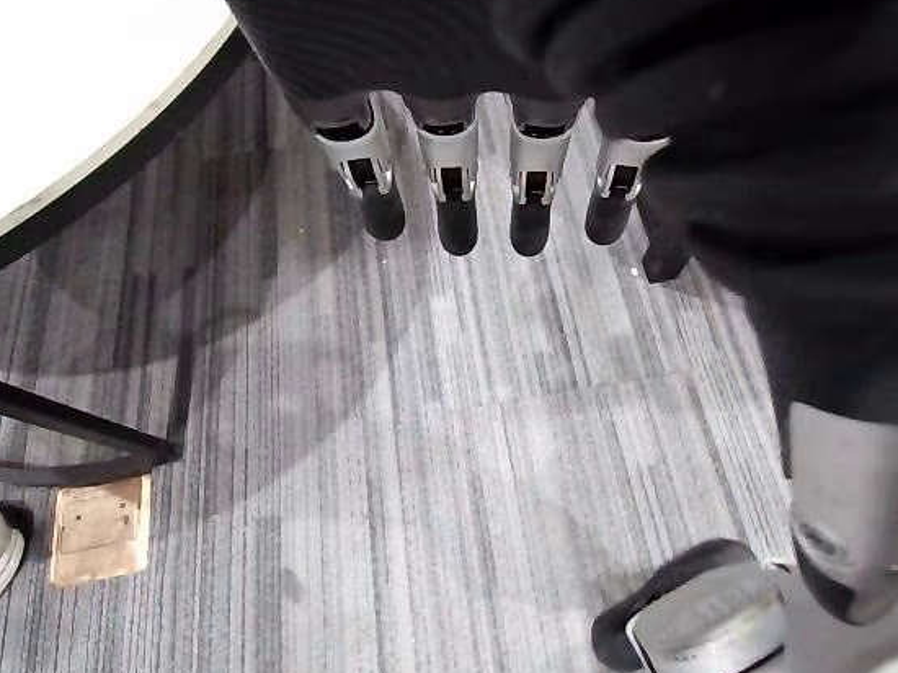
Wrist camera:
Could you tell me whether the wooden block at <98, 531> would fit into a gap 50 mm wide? Nope.
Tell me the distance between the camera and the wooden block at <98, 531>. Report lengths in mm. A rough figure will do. 544 mm, roughly.
